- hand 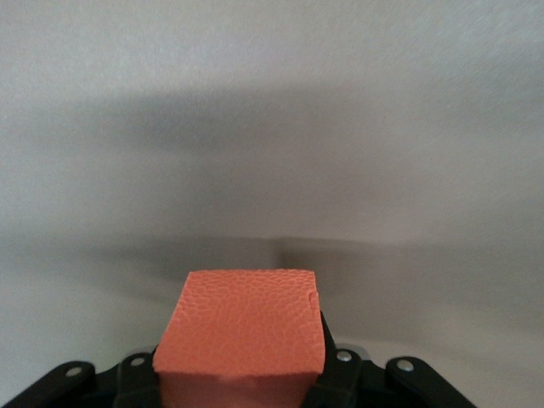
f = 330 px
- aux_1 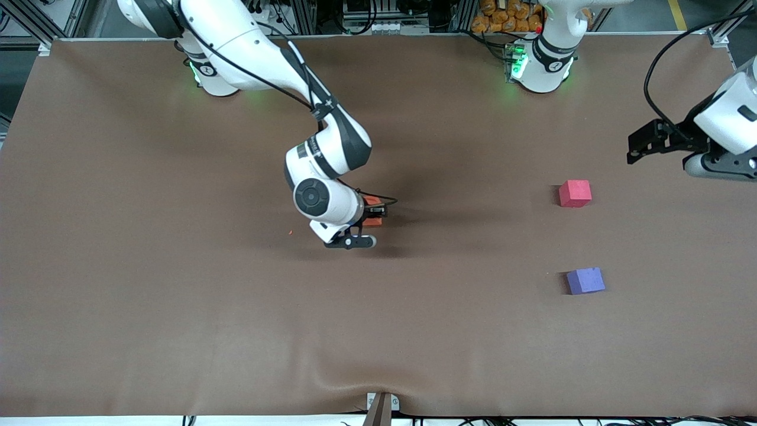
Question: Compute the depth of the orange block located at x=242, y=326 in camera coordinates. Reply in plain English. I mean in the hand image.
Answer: The estimated depth of the orange block located at x=242, y=326 from the camera is 12.0 cm.

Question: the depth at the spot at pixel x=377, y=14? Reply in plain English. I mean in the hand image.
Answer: In camera coordinates, the spot at pixel x=377, y=14 has a depth of 14.8 cm.

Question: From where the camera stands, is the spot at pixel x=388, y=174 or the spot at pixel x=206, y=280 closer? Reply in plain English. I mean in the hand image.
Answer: Measured from the camera, the closer of the spot at pixel x=388, y=174 and the spot at pixel x=206, y=280 is the spot at pixel x=206, y=280.

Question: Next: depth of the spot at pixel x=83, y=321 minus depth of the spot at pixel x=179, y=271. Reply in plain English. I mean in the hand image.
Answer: Subtracting the depth of the spot at pixel x=179, y=271 from that of the spot at pixel x=83, y=321 gives 4.9 cm.

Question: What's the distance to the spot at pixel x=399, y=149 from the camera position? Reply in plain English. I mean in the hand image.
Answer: As far as I can tell, the spot at pixel x=399, y=149 is 16.6 cm from the camera.

